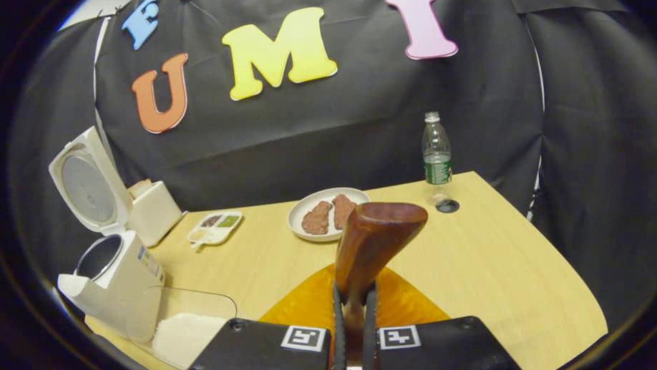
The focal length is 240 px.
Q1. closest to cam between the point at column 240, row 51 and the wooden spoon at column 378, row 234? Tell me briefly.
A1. The wooden spoon at column 378, row 234, by the look of it.

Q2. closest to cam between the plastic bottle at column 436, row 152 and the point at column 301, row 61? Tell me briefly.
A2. The plastic bottle at column 436, row 152, by the look of it.

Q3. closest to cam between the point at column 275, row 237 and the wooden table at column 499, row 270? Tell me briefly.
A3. The wooden table at column 499, row 270, by the look of it.

